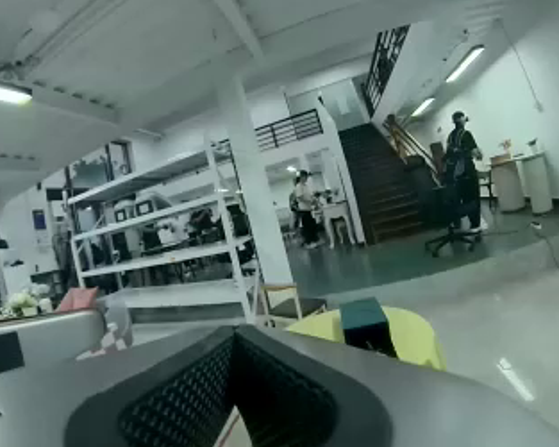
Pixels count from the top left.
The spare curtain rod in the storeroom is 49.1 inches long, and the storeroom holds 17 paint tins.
(1) What's the range from the camera to the box at (368, 322)? Roughly is fine. Answer in a sentence.
Solution: The depth of the box at (368, 322) is 0.9 m.
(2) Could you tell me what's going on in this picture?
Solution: It's a tilted, wide-angle view of a large indoor workspace with metal shelves, a staircase and a few people standing in the background, seen past a dark gripper-like part in the foreground.
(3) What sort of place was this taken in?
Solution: It was taken inside a large, open, white-walled workspace with a staircase and a shiny floor.
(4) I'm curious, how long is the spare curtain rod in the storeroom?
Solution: The spare curtain rod is 49.1 inches long.
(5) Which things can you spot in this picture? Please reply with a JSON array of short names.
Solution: ["metal shelving unit", "staircase", "white pillar", "people", "yellow chair", "dark green box", "office chair", "ceiling lights", "railings", "flowers", "white tables"]
(6) Is the spot at (449, 29) set back farther from the camera than the spot at (247, 308)?
Solution: Yes
